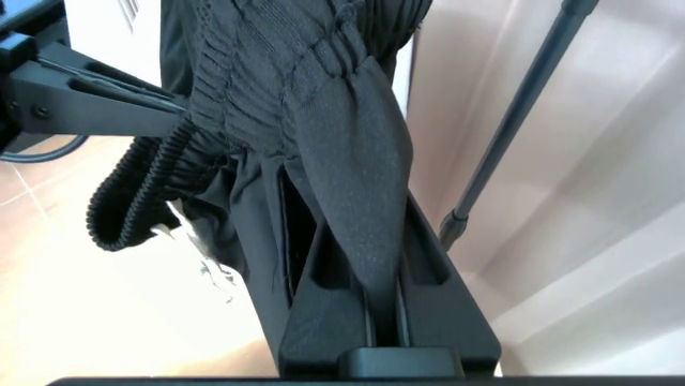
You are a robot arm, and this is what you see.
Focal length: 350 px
How far is the spot at pixel column 71, row 224 from the spot at pixel column 585, row 231?
A) 1.165 meters
B) 1.743 meters
=> B
In this picture, how far from the camera is the spot at pixel column 541, row 107?
A) 1.631 meters
B) 1.113 meters
C) 0.518 meters
D) 0.760 meters
=> C
Which of the spot at pixel column 71, row 224 or the spot at pixel column 181, row 366 is the shorter distance from the camera?
A) the spot at pixel column 71, row 224
B) the spot at pixel column 181, row 366
=> B
what depth is the spot at pixel column 622, row 321 at
A) 0.695 meters
B) 1.421 meters
=> A
Can you tell how much farther the camera is from the spot at pixel column 124, row 365 than from the spot at pixel column 585, row 231?
A) 0.225 meters
B) 0.481 meters
C) 0.105 meters
=> B
